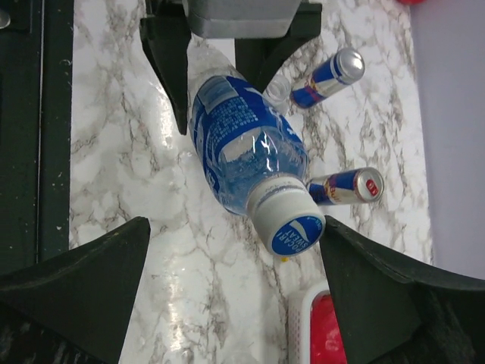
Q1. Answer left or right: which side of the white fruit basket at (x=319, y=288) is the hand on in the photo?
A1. left

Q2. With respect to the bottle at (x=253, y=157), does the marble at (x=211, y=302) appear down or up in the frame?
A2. down

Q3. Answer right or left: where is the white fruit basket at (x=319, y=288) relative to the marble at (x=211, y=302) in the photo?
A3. right

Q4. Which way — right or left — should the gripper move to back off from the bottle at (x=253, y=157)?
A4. left

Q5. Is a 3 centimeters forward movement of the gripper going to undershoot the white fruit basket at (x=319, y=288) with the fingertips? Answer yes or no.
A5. yes

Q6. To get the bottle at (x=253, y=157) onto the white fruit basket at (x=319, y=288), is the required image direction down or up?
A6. down

